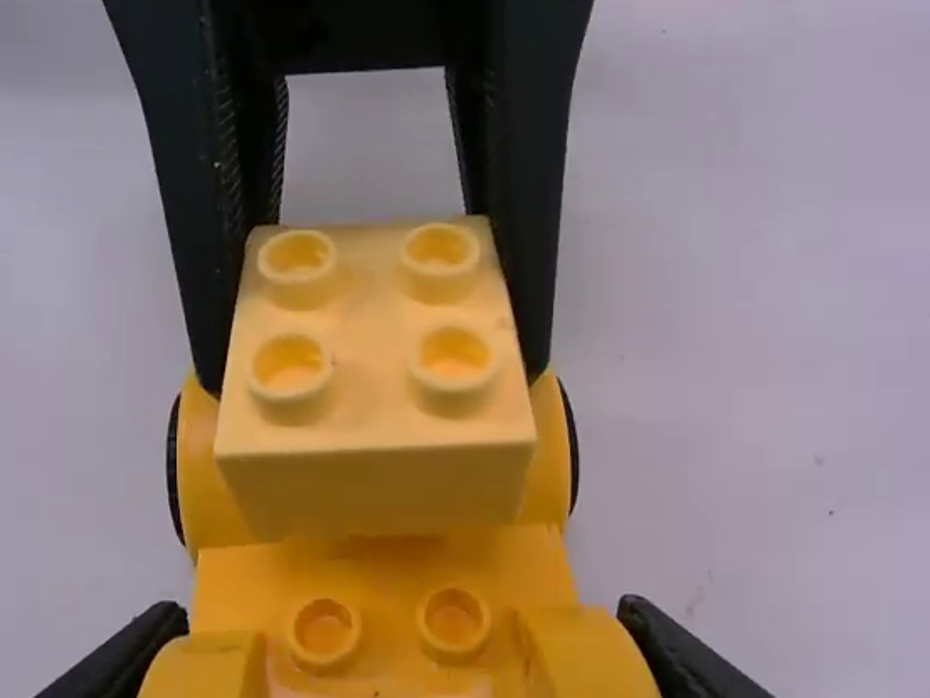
I need the distance between the fingertips and the yellow lego block seen at column 379, row 417. Answer in cm. A rough figure will do. -> about 4 centimetres
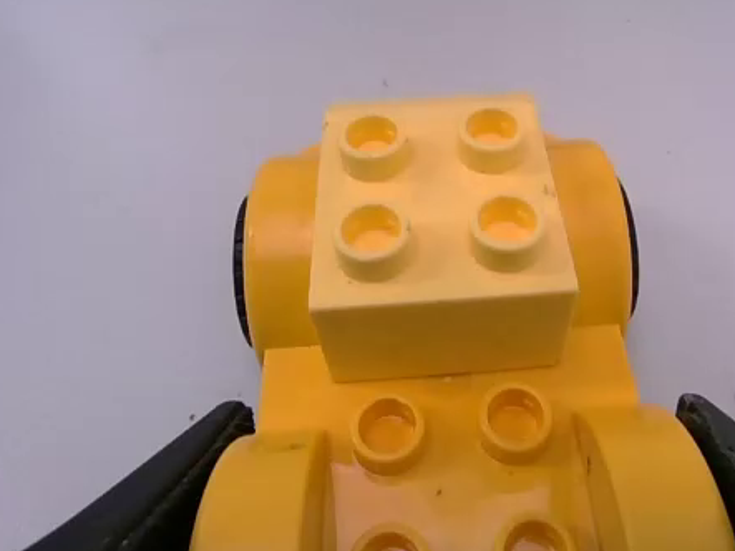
I need the distance between the fingertips and the yellow lego block seen at column 445, row 274. Answer in cm. A rough figure will do. -> about 3 centimetres
